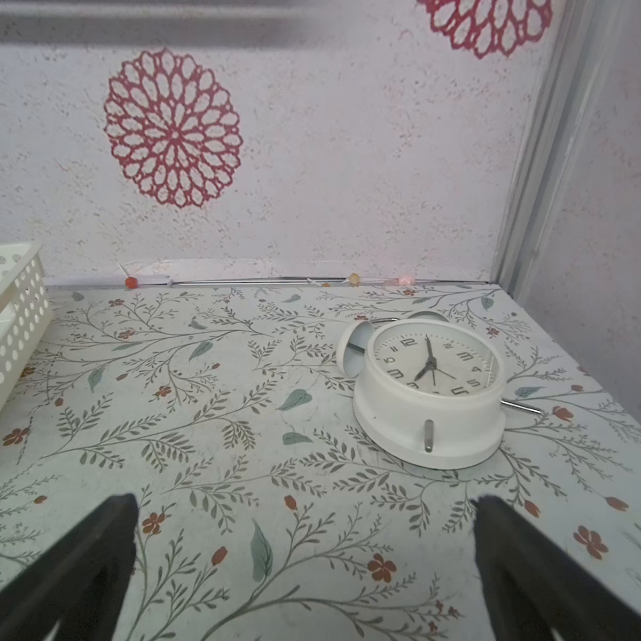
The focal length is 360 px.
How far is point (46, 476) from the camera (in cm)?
24.9
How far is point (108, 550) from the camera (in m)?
0.09
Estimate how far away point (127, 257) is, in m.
0.52
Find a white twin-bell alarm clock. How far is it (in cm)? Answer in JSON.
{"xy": [430, 375], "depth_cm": 27.2}
